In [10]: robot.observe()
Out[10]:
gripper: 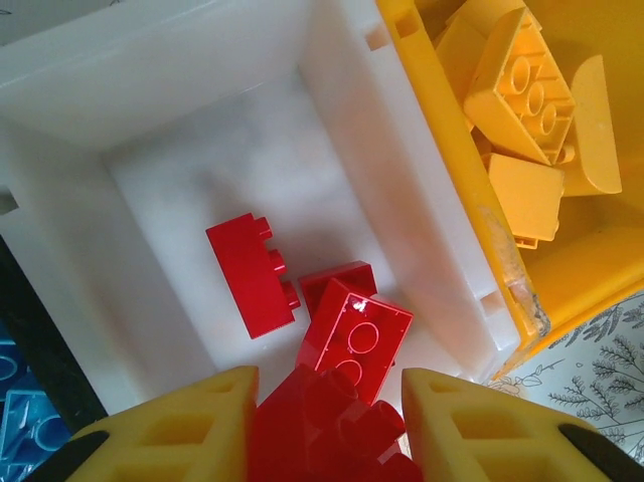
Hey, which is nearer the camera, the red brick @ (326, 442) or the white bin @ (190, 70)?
The red brick
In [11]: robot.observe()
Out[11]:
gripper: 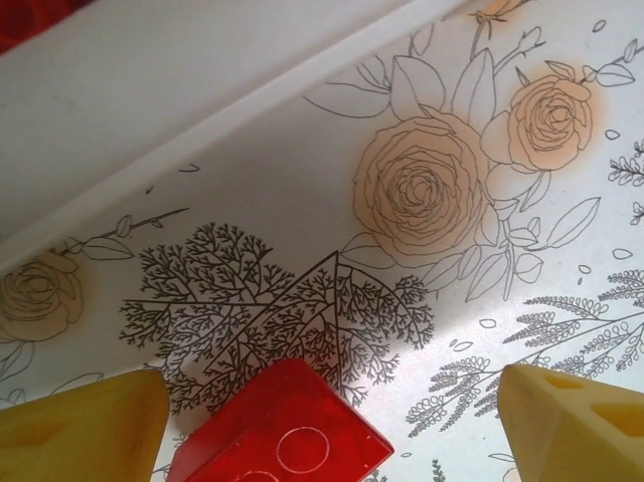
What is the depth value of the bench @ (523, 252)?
12 cm
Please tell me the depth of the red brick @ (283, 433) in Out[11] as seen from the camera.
9 cm
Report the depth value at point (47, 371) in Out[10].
11 cm
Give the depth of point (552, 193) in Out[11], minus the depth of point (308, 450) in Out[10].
4 cm
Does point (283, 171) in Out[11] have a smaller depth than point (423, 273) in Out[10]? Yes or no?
Yes
